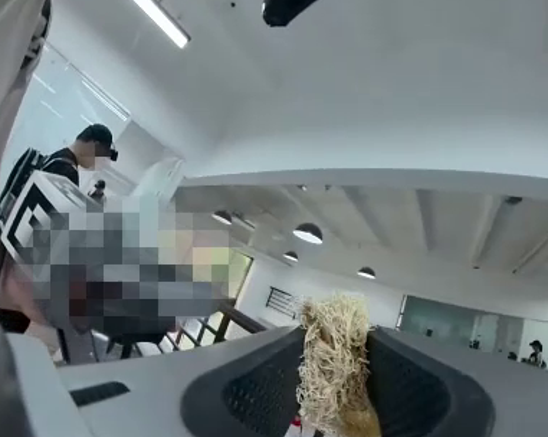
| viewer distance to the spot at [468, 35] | 0.86 metres |
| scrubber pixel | [335, 380] |
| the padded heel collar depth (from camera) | padded heel collar not visible |
